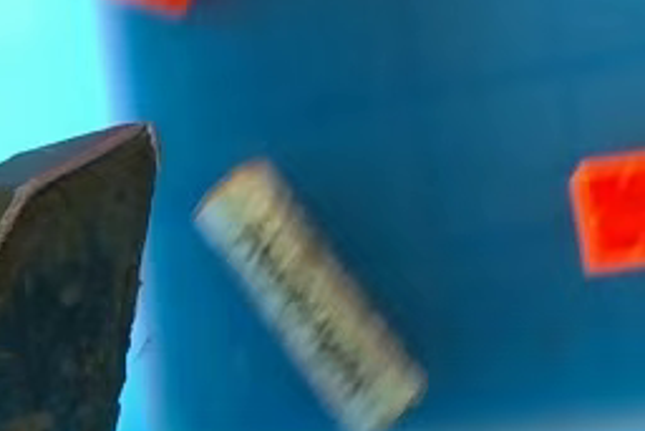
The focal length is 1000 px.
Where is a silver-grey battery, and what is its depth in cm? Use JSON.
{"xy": [253, 220], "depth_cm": 16.0}
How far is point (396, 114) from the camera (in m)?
0.159
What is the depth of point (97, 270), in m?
0.082
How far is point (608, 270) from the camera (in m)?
0.153
